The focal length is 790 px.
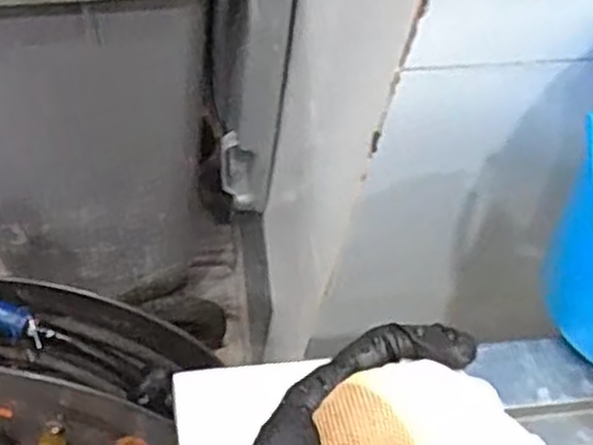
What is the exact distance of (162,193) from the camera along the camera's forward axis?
3.742 ft

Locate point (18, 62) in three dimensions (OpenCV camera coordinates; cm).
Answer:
(-31.3, -18.1, 87.7)

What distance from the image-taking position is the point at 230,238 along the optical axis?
1532mm

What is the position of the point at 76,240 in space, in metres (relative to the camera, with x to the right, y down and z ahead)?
(-0.334, 0.026, 1.174)

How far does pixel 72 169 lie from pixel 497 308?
58.2 cm

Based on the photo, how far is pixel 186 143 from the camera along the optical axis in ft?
3.534

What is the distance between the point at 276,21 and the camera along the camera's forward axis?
2.966 ft

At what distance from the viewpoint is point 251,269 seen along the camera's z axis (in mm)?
1551

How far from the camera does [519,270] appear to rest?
2.494 ft

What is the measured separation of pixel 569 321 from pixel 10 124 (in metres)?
0.699

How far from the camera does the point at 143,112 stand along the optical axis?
100.7cm

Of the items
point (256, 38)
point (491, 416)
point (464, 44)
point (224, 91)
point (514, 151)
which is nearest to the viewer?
point (491, 416)

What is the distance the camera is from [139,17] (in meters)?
0.851

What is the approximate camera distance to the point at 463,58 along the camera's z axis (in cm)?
52.7

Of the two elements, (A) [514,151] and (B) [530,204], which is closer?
(A) [514,151]

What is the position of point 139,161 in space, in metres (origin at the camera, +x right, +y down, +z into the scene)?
(-0.216, -0.083, 1.080)

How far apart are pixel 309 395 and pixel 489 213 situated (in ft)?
1.269

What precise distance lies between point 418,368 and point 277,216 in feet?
2.598

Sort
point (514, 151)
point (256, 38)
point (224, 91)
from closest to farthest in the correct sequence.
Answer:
1. point (514, 151)
2. point (256, 38)
3. point (224, 91)

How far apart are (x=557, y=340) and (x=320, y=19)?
18.24 inches

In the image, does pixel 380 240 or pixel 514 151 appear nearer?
pixel 514 151

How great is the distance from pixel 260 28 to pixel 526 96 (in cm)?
41.8

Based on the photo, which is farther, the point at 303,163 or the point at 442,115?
the point at 303,163
